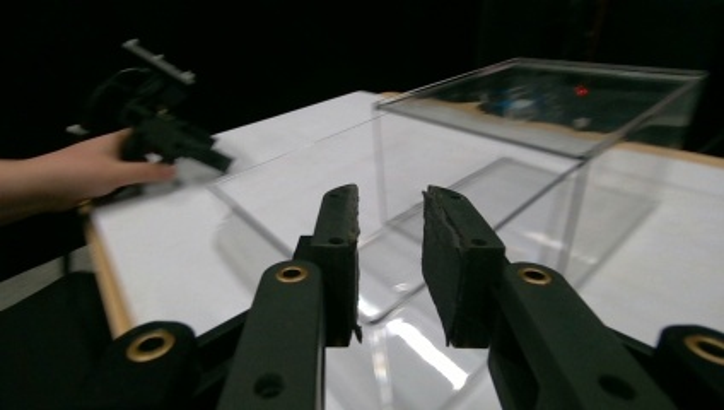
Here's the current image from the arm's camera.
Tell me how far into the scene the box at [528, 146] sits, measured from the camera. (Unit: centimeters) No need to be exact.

20cm

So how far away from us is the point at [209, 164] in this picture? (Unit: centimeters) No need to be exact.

44cm

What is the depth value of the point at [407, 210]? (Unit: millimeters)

319mm

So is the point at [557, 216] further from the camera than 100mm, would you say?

yes

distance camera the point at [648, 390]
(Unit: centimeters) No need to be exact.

5cm

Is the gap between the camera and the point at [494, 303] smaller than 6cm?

no

